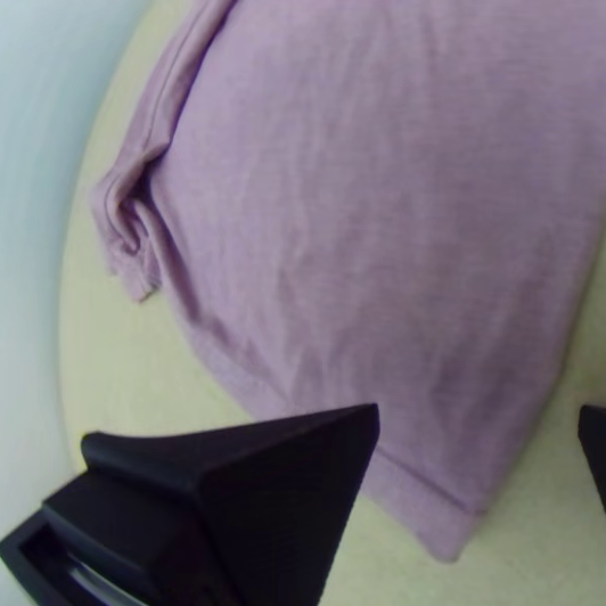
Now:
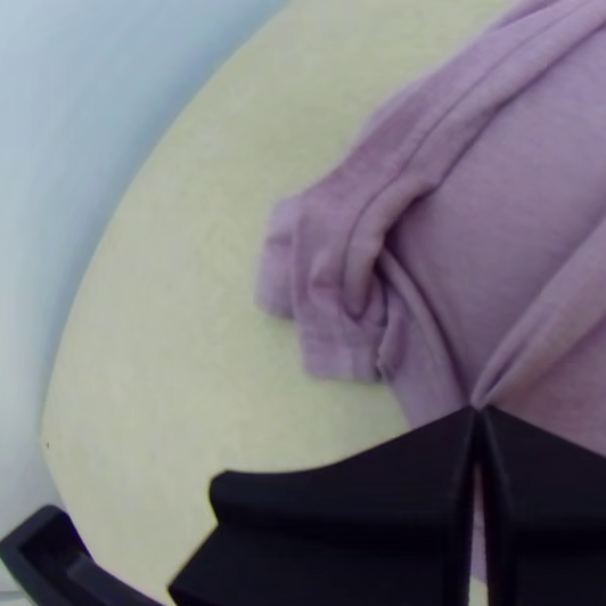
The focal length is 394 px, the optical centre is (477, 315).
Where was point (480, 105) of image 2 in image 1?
[179, 74]
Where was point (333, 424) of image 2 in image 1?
[150, 334]
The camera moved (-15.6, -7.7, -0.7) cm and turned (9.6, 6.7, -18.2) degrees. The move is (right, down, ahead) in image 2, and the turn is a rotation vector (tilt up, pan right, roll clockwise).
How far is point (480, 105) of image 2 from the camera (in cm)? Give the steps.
Match in image 1: (179, 74)
Lens distortion: too large to triangulate
Estimated depth ≈ 17.4 cm
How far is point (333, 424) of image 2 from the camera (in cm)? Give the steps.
Match in image 1: (150, 334)
Lens distortion: too large to triangulate
Estimated depth ≈ 16.6 cm
